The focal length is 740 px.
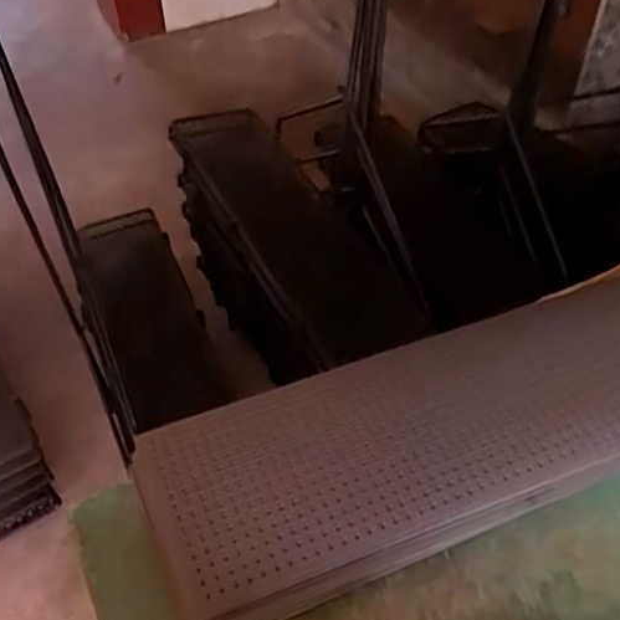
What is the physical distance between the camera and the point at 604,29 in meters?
1.344

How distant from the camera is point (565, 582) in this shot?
460mm

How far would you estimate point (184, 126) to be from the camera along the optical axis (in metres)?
1.237

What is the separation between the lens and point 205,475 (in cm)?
47.9

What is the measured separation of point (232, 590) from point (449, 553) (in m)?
0.142

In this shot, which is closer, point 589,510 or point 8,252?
point 589,510

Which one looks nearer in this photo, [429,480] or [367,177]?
[429,480]

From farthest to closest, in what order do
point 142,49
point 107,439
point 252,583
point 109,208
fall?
point 142,49
point 109,208
point 107,439
point 252,583

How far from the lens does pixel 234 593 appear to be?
1.376ft

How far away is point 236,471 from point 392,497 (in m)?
0.100

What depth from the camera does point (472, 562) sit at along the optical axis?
468 millimetres

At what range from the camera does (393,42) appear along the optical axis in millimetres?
1753

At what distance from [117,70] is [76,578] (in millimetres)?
1760

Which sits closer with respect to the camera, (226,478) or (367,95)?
(226,478)

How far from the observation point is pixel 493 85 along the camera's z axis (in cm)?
175.0

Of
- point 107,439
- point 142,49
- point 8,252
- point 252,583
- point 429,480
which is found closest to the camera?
point 252,583

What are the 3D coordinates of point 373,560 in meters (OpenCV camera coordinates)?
(0.038, 0.151, 0.440)

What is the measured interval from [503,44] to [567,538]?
1475mm

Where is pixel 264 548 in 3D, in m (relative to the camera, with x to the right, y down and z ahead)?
(-0.028, 0.143, 0.437)

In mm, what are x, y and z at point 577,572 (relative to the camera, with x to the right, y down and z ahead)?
(166, 164, 466)

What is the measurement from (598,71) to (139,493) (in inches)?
48.30

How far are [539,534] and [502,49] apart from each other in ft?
4.741

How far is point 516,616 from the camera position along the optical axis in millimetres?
444
